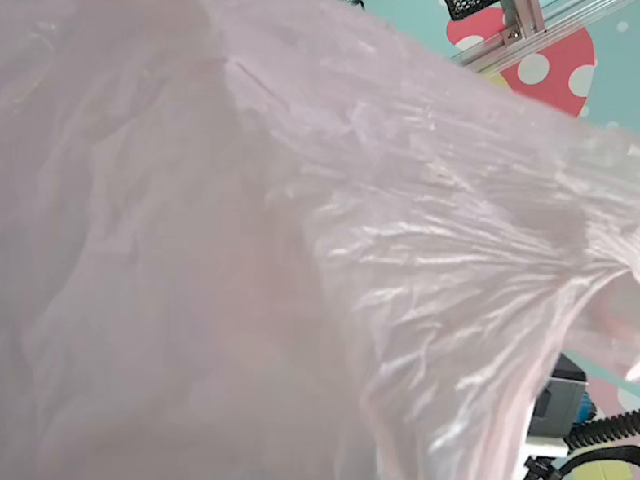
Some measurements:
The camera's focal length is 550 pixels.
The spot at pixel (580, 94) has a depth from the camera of 0.743 meters.
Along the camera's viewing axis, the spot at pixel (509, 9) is 0.751 meters out.
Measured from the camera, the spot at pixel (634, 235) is 0.135 meters away.
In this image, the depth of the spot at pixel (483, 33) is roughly 0.795 meters.
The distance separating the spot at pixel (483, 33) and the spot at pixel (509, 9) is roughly 0.053 meters.
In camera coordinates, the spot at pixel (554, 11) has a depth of 0.768 meters.
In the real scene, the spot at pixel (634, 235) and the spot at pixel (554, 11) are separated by 0.752 meters, point to point.
